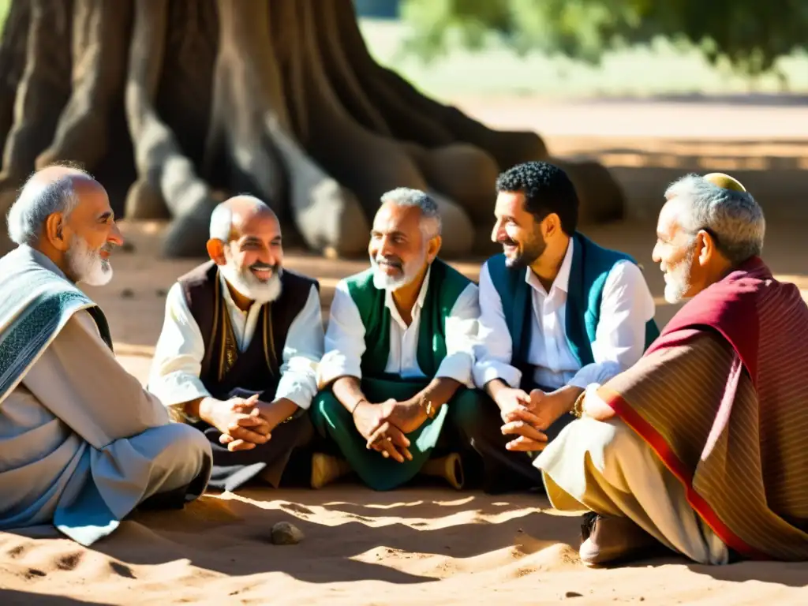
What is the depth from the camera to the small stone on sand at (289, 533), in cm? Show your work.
Edges: (270, 533), (303, 533)
Physical size across the view ≈ 11.8 cm
Size in the image = 303 - 270 = 33 px
Focal length ≈ 2540 px
Depth = focal length × physical size / size in the image = 2540 × 11.8 / 33 = 908.2 cm
